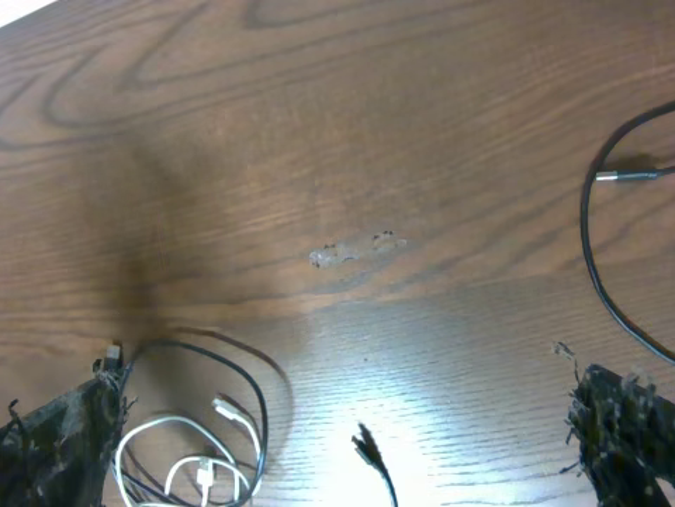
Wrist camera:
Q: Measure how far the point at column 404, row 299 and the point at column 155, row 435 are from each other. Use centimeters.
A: ~27.6 centimeters
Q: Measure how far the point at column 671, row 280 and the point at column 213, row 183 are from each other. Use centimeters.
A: ~36.0 centimeters
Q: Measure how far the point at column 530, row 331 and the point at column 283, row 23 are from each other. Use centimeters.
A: ~31.7 centimeters
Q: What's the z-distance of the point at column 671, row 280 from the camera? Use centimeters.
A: ~30.8 centimeters
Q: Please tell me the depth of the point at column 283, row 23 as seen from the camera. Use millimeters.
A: ~383 millimeters
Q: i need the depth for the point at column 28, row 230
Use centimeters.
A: ~47.1 centimeters
